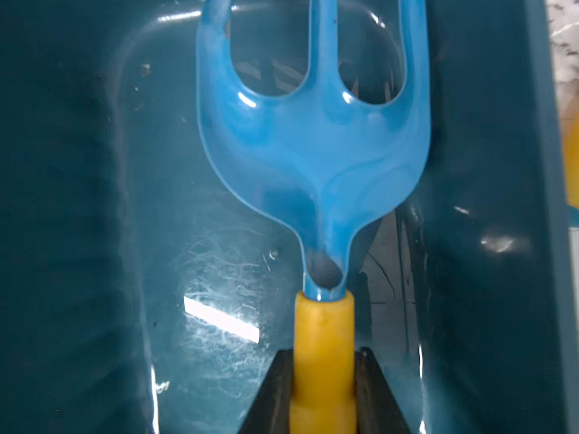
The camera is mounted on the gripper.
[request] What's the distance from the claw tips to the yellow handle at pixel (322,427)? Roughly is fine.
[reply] Around 2 cm.
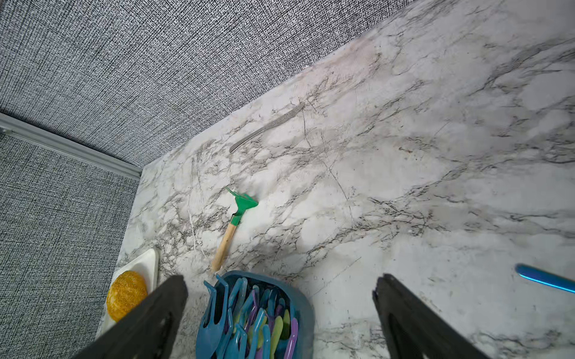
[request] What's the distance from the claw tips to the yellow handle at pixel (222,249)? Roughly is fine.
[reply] Around 35 cm.
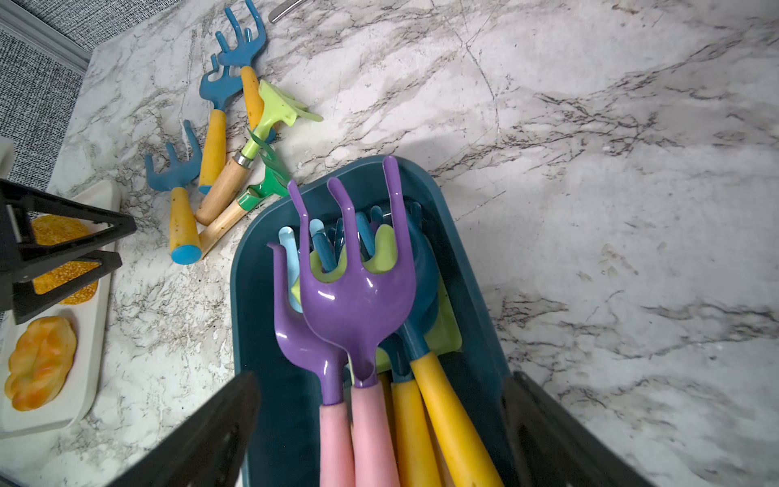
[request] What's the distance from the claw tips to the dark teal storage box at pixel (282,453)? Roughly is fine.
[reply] Around 15 cm.
